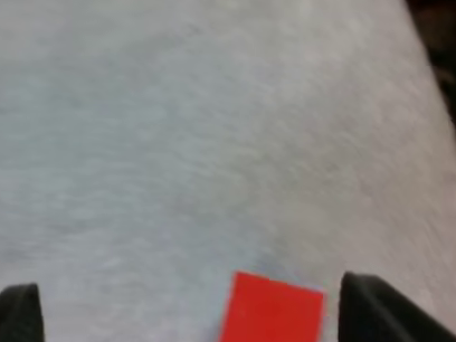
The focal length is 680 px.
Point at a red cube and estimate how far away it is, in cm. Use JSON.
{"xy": [269, 330], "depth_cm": 28.1}
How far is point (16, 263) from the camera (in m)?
0.386
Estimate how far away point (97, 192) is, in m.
0.392
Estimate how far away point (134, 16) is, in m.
0.424
